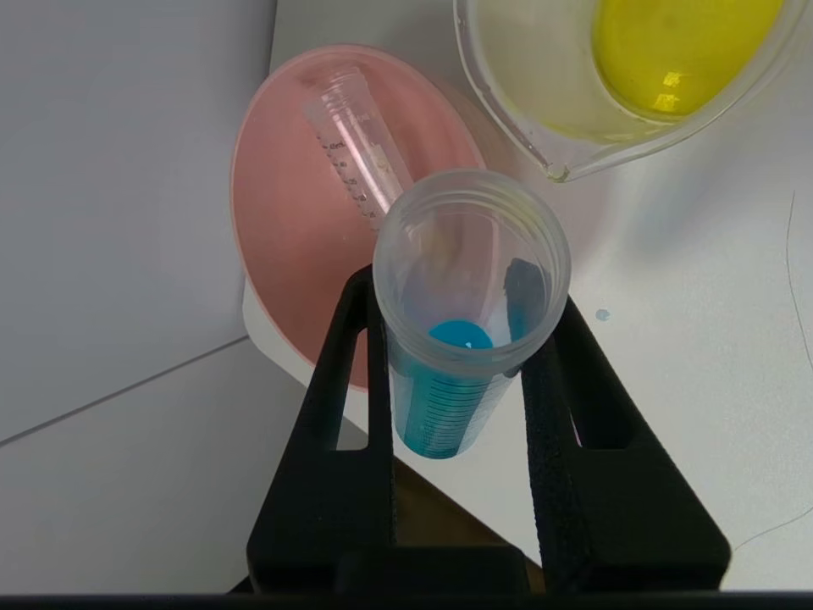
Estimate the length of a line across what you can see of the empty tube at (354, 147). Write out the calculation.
Real span ~ 2.9 cm
Edges: (330, 160), (388, 131)
Span in pixels = sqrt((388 - 330)**2 + (160 - 131)**2) = 65 px
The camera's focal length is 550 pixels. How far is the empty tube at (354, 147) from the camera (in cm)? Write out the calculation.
Distance = focal length * real span / span in pixels = 550 * 2.9 / 65 = 24.5 cm
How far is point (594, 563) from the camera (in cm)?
6.4
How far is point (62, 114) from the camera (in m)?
0.250
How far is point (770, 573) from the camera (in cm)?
24.8
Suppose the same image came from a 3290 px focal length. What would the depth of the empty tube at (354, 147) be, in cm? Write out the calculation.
Distance = focal length * real span / span in pixels = 3290 * 2.9 / 65 = 146.8 cm
